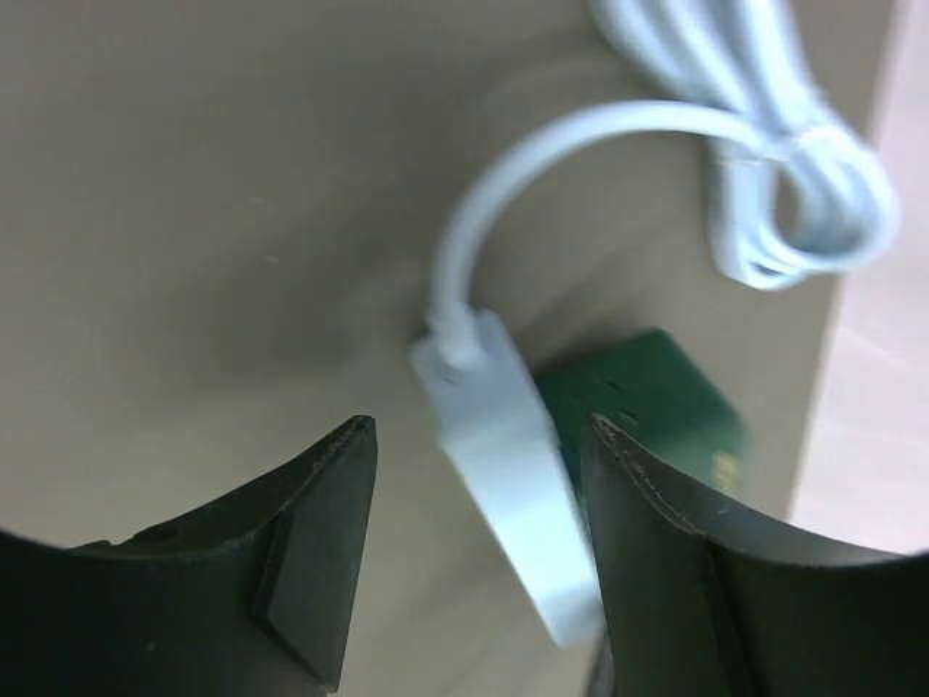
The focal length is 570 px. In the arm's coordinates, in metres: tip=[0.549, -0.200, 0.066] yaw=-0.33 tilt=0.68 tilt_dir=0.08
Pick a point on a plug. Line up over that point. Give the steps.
Plug: at (501, 436)
Where the gripper would land: (424, 375)
Offset right in the picture ≈ 0.010 m
Offset up in the picture ≈ -0.011 m
Picture right, in the arm's axes = (cos(yaw), sin(yaw)) = (cos(-0.33), sin(-0.33)) = (0.946, -0.324)
Picture up, in the arm's axes = (-sin(yaw), cos(yaw)) = (0.324, 0.946)
Move = offset right · picture right + offset up · picture up = 0.010 · (0.946, -0.324) + (-0.011) · (0.324, 0.946) = (0.006, -0.014) m
Target = tip + move = (0.549, -0.200) + (0.006, -0.014) = (0.555, -0.214) m
Distance to move = √(0.006² + (-0.014)²) = 0.015 m
Lined up before the move (within 0.02 m)? 0.015 < 0.02, so yes
